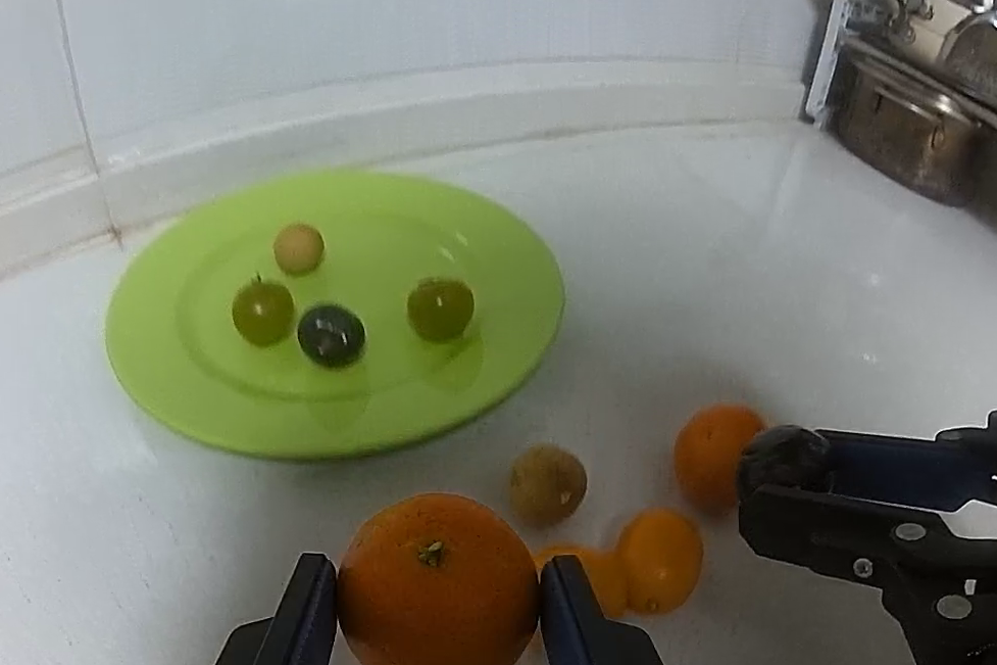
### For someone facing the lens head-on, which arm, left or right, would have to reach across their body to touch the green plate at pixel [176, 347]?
left

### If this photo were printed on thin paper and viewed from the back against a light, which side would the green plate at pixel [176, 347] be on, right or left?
right

